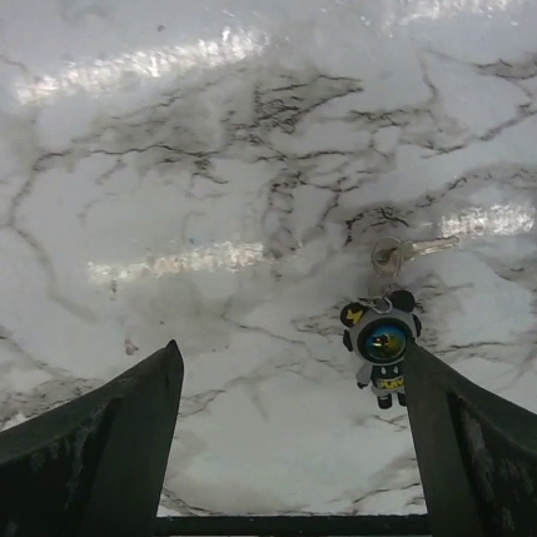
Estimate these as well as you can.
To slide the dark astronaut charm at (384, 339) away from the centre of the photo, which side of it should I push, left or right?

Left.

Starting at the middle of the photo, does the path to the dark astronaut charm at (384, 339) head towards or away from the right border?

Towards.

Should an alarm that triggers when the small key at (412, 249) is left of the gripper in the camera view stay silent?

Yes.

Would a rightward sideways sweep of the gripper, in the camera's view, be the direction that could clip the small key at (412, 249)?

Yes.

